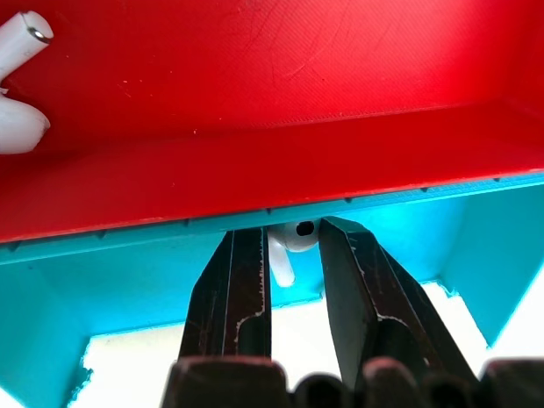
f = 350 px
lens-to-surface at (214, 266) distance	7.0 cm.
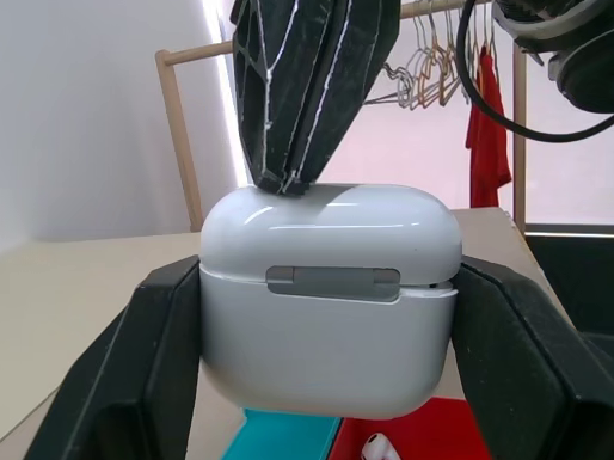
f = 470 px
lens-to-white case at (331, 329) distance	8.6 cm.
